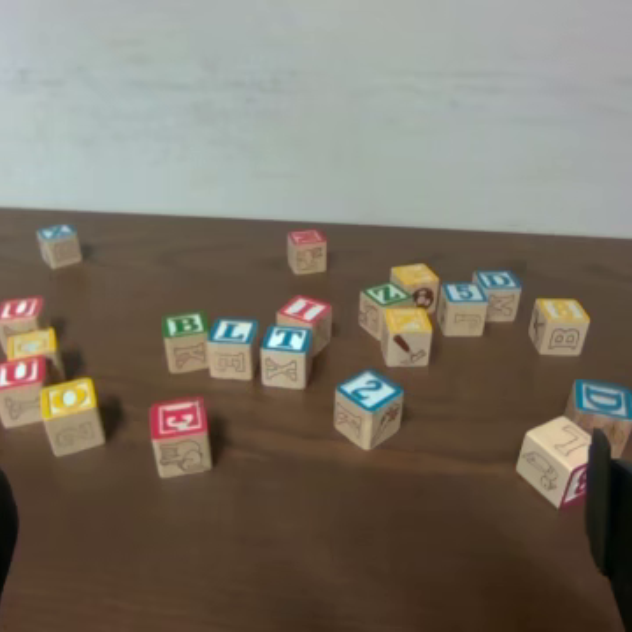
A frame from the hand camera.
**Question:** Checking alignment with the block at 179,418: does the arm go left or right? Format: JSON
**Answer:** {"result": "left"}

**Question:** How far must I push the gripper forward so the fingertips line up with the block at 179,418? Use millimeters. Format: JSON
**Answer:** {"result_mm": 189}

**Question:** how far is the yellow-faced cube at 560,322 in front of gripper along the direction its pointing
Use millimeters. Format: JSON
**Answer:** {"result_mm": 292}

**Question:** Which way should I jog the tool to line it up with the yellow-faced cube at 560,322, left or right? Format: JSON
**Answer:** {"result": "right"}

